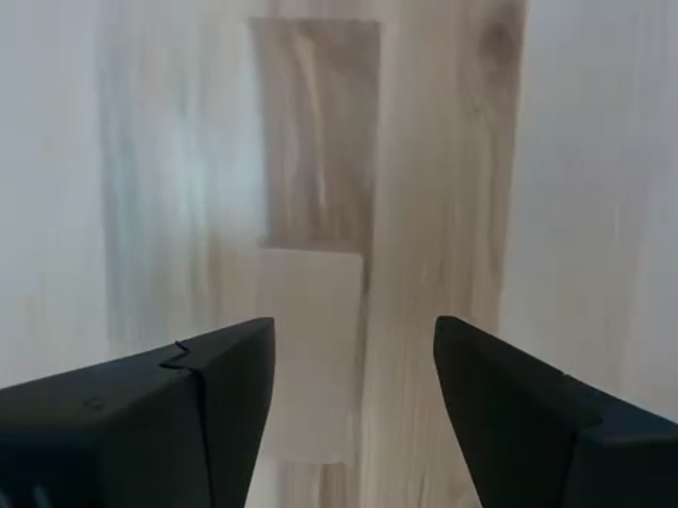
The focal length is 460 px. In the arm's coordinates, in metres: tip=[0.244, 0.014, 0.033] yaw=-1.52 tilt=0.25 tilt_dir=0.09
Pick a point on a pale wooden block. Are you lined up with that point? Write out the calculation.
Pale wooden block: at (310, 280)
Spot straight below the gripper: (345, 304)
Error right in the image: about -0.011 m
Error up in the image: about 0.008 m
Image right, in the arm's axes = (cos(yaw), sin(yaw)) = (cos(-1.52), sin(-1.52)) = (0.051, -0.999)
Image up, in the arm's axes = (-sin(yaw), cos(yaw)) = (0.999, 0.051)
Move = error right * image right + error up * image up = -0.011 * (0.051, -0.999) + 0.008 * (0.999, 0.051) = (0.007, 0.011) m
New position = tip + move = (0.244, 0.014) + (0.007, 0.011) = (0.251, 0.025) m
Distance to move = sqrt(0.007^2 + 0.011^2) = 0.013 m
Lined up (within 0.02 m)? 0.013 < 0.02, so yes
